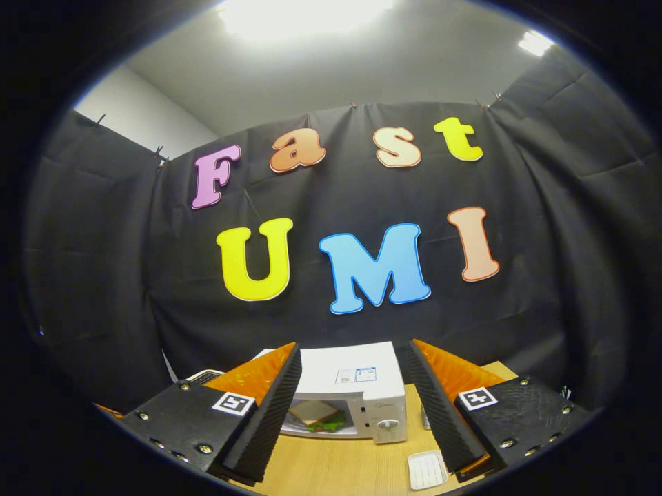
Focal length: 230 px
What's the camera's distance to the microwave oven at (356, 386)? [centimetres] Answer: 37.1 cm.
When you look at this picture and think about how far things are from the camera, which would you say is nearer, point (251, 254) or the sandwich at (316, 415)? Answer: The sandwich at (316, 415).
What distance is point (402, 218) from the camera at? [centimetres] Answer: 74.4 cm.
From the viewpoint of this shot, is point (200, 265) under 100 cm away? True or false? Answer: True.
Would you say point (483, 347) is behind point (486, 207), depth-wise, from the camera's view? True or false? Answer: False.
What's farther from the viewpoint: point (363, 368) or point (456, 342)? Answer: Point (456, 342).
